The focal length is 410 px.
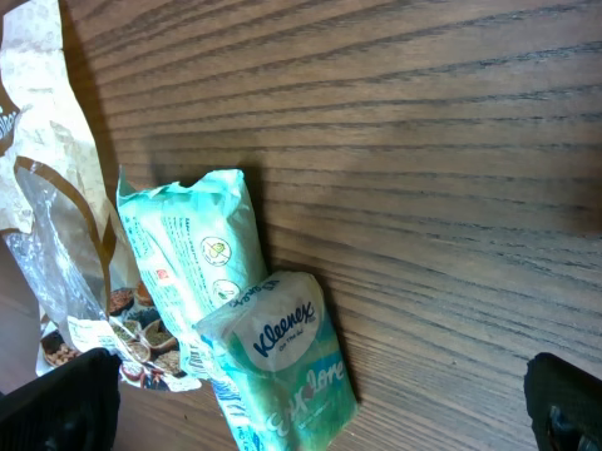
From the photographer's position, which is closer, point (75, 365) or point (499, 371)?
point (75, 365)

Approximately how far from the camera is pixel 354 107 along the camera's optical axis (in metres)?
0.134

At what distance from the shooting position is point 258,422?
15.3 centimetres

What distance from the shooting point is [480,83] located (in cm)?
10.8

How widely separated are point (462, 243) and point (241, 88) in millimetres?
101

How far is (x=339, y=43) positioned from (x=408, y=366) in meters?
0.126

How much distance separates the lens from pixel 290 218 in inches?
6.72

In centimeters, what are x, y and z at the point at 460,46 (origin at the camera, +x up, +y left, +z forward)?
(4.9, -4.4, 10.8)

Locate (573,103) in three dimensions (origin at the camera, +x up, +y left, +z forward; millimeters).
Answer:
(31, -69, 97)

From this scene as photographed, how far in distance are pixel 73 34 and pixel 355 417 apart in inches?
9.31

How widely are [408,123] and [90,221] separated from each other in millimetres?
185

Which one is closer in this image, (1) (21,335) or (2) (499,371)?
(2) (499,371)

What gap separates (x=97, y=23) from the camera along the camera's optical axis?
196mm

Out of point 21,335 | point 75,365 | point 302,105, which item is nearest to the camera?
point 75,365

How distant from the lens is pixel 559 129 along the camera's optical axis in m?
0.101

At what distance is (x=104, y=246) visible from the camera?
0.779 ft

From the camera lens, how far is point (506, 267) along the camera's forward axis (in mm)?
124

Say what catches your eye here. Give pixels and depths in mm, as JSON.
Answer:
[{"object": "Kleenex pack", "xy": [286, 363], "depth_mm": 155}]
